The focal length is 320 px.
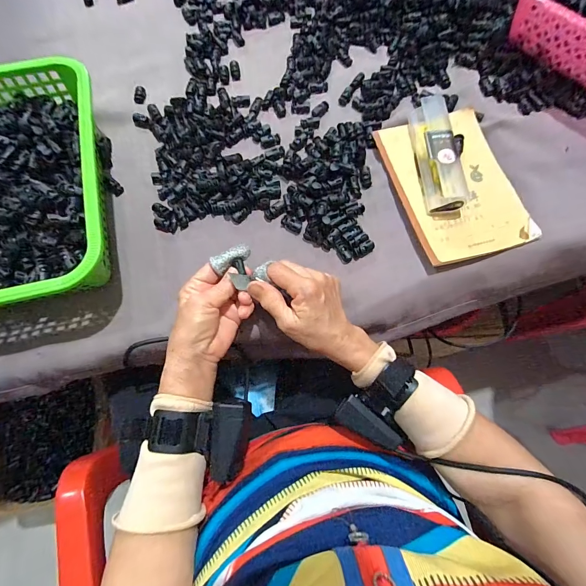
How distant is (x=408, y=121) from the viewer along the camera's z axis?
0.450 m

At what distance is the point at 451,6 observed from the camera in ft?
1.582

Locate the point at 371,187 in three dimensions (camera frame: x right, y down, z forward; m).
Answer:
(0.106, -0.141, 0.437)

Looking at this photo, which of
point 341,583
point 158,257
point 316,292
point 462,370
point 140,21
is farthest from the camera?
point 462,370

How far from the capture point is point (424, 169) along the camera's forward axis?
423 mm

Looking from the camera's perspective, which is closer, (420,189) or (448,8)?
(420,189)

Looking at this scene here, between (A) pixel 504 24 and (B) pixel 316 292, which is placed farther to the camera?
(A) pixel 504 24

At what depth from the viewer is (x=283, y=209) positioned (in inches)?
16.42

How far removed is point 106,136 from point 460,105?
0.505 metres

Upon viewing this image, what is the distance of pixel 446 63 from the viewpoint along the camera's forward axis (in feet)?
1.595

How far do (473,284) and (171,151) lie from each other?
1.426 ft

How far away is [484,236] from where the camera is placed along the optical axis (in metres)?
0.400

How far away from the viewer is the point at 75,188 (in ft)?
1.147

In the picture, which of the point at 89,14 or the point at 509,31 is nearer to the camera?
the point at 509,31

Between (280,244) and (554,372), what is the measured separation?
80.3cm

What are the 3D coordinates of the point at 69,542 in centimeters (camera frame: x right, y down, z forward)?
(-21.9, 24.5, 31.2)

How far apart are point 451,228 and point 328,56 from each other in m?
0.329

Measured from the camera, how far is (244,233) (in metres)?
0.414

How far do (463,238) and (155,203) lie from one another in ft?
1.275

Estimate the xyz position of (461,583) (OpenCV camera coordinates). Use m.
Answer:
(0.099, 0.171, 0.184)

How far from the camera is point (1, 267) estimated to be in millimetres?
333

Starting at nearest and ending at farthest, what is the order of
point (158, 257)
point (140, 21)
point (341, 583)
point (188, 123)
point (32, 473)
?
point (341, 583) → point (158, 257) → point (188, 123) → point (140, 21) → point (32, 473)

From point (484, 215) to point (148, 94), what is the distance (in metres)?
0.493
